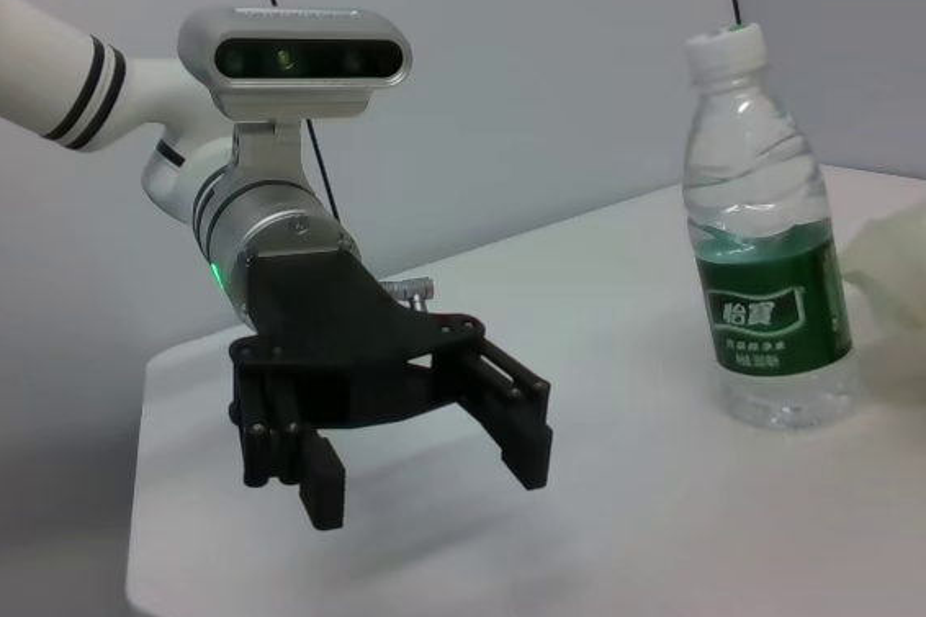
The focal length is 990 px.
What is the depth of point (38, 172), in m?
0.811
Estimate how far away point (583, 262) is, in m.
0.766
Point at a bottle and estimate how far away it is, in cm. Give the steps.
Location: (764, 264)
Endpoints: (721, 31), (800, 427)
Apparent size = sqrt((800 - 721)^2 + (427 - 31)^2) = 404 px
Actual size ≈ 17.7 cm
Distance = focal length * actual size / apparent size = 990 * 17.7 / 404 = 43.4 cm
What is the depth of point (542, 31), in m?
0.881
